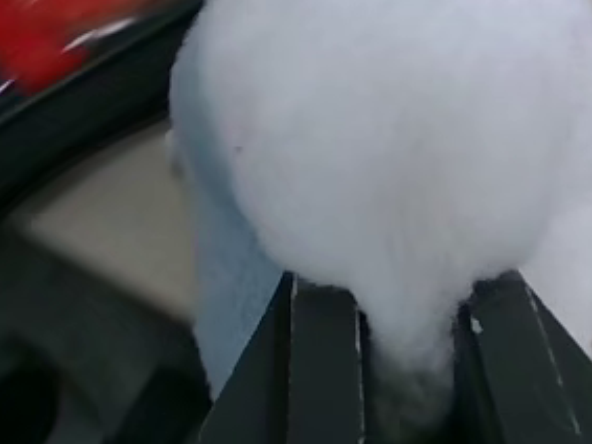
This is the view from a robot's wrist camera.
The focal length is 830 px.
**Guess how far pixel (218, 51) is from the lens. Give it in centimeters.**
8.9 centimeters

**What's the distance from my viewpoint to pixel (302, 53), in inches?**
3.2 inches

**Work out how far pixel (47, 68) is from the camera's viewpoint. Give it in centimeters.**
17.1 centimeters

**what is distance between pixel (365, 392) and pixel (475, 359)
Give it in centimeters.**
1.0 centimeters

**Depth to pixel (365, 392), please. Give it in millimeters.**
68 millimeters

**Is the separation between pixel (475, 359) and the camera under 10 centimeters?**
Yes

